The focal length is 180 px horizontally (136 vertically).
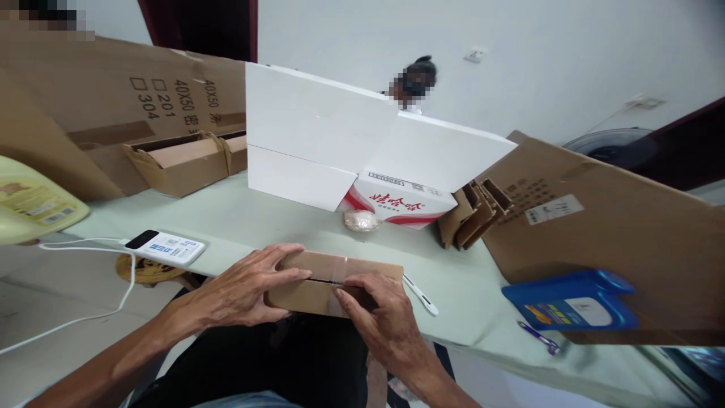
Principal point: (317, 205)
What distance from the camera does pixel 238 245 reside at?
481 mm

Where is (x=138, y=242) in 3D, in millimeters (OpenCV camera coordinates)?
(-410, 113, 408)

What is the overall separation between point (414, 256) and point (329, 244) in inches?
11.44

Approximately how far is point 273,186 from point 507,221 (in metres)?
0.873

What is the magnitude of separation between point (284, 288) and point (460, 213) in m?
0.563

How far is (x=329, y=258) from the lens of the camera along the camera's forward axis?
0.983 ft

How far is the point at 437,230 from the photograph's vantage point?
687 millimetres

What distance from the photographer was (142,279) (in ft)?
1.896

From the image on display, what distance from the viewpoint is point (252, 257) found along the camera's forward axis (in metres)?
0.271

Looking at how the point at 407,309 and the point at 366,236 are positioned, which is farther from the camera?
the point at 366,236

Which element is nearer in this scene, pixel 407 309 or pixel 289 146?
pixel 407 309

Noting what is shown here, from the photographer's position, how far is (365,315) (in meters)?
0.214

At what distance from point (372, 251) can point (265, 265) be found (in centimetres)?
42.2

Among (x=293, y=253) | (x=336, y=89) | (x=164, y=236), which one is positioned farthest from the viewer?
(x=164, y=236)

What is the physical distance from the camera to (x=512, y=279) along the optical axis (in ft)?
1.898

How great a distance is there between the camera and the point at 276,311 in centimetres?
24.0

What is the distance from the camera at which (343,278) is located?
28.1cm

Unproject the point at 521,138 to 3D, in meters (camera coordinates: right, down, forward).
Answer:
(0.838, -0.364, 0.732)

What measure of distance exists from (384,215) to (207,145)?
0.680 m

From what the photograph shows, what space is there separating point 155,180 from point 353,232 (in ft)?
2.103

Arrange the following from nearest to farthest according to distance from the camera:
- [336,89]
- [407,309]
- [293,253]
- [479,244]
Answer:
[407,309], [293,253], [336,89], [479,244]

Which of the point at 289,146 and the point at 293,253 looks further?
the point at 289,146

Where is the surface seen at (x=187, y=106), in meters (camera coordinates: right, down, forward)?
(-0.384, -0.383, 0.525)
